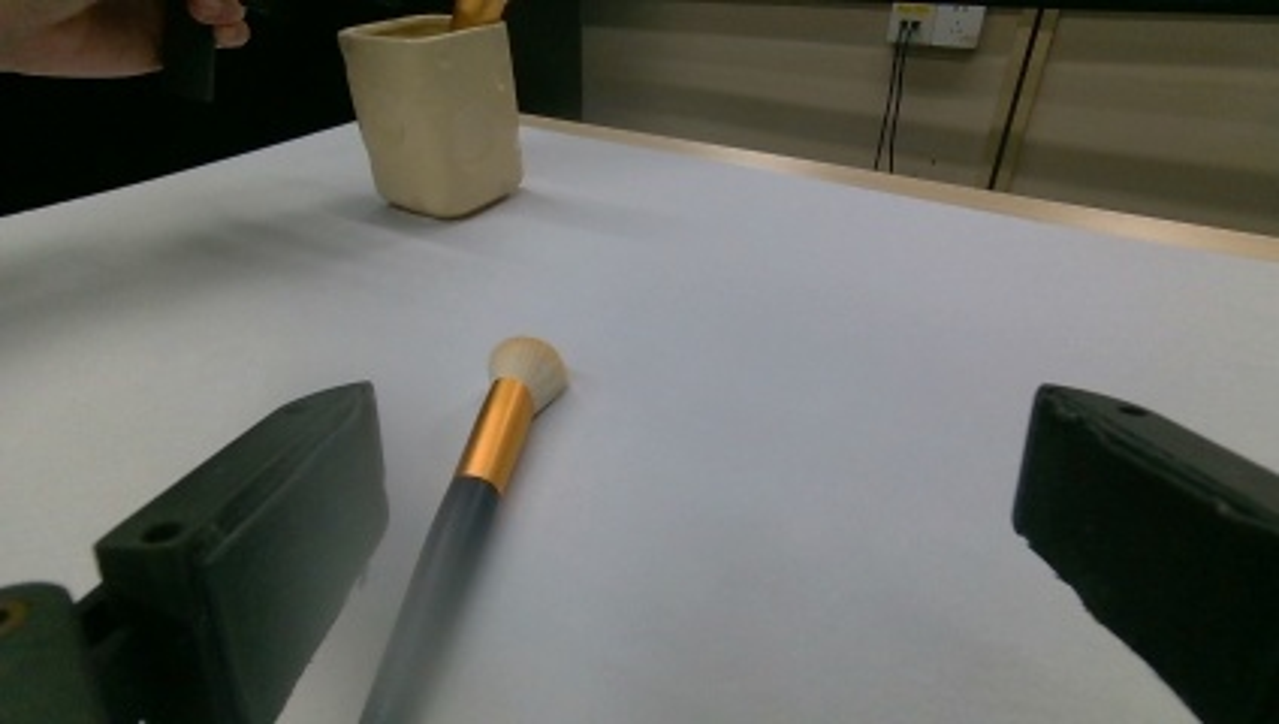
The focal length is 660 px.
[request] 0.03 meters of clearance, enough for the gold ferrule near x=505, y=420?
(A) No (B) Yes
[reply] (B) Yes
[request] Tell me the distance from the viewpoint to the makeup brush near x=526, y=369.
(A) 0.357 meters (B) 0.515 meters (C) 0.248 meters
[reply] (C) 0.248 meters
[request] What's the spatial distance between the gold ferrule near x=505, y=420 and the cream ceramic cup near x=429, y=73?
(A) 0.239 meters (B) 0.338 meters (C) 0.169 meters (D) 0.120 meters
[reply] (A) 0.239 meters
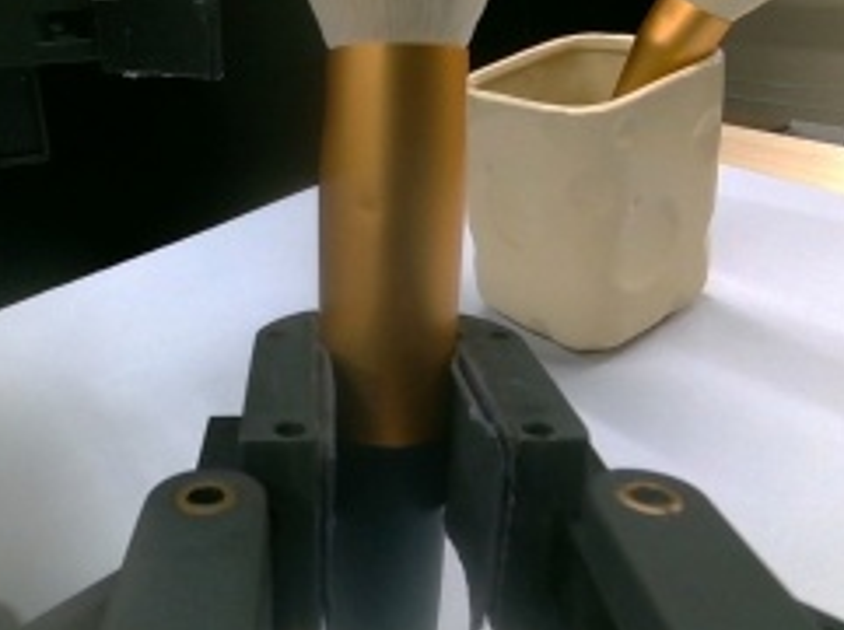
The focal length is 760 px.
[request] Tell me the distance from the viewpoint to the cream ceramic cup near x=590, y=194.
(A) 0.163 meters (B) 0.275 meters (C) 0.058 meters (D) 0.097 meters
[reply] (B) 0.275 meters
[request] What's the spatial distance between the cream ceramic cup near x=590, y=194 and the gold ferrule near x=393, y=82?
(A) 0.158 meters (B) 0.227 meters (C) 0.325 meters (D) 0.110 meters
[reply] (B) 0.227 meters
